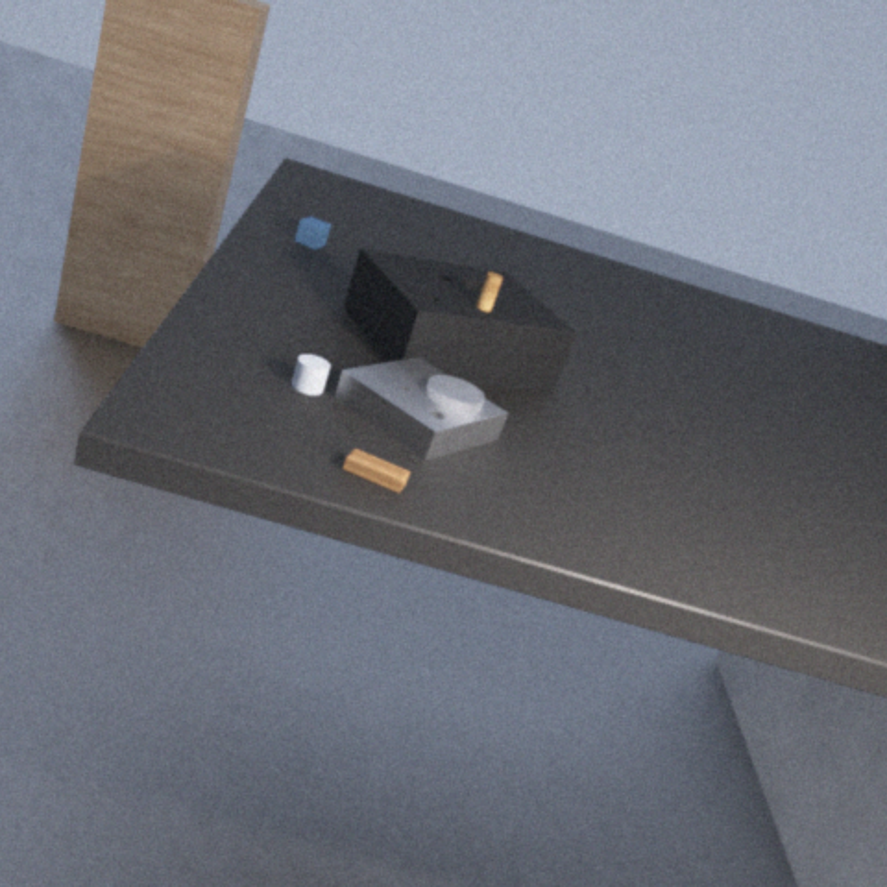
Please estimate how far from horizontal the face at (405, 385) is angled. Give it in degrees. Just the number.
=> 0
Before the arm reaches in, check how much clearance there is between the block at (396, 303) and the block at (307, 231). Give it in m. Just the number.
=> 0.180
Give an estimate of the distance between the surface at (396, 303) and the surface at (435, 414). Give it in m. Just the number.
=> 0.173
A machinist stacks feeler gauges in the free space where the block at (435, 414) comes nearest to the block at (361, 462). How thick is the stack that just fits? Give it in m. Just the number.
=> 0.054
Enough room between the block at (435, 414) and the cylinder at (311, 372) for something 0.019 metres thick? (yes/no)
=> no
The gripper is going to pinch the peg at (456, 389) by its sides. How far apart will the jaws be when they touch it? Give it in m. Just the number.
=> 0.052
